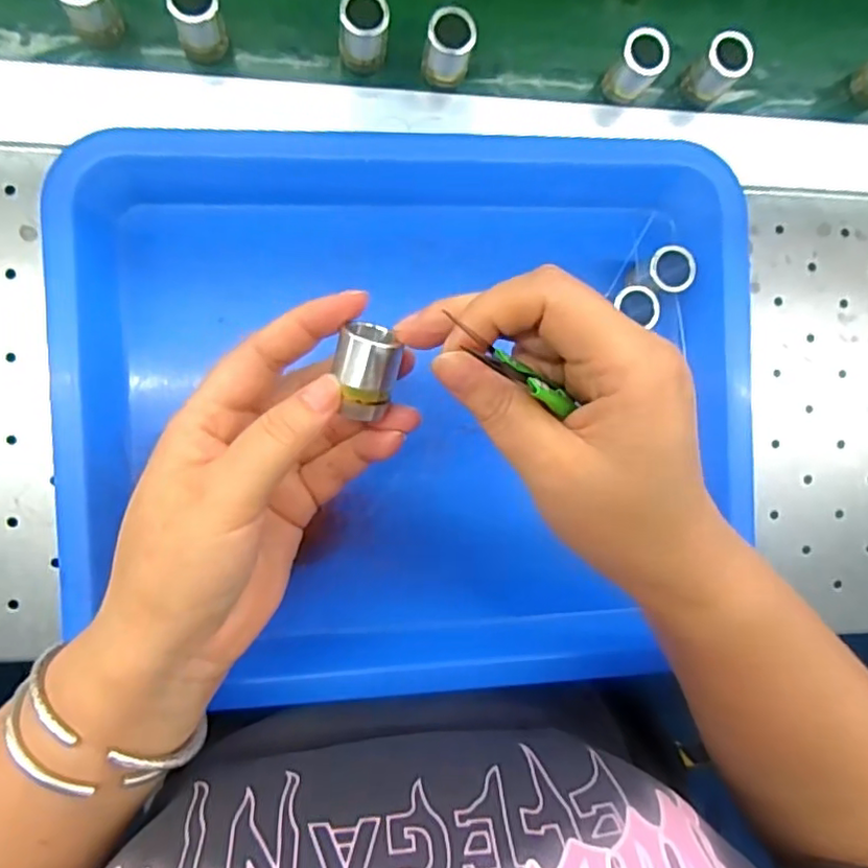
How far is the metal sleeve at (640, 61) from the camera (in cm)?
32.3
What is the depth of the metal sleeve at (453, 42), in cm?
31.3
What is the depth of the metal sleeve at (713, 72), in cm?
33.3
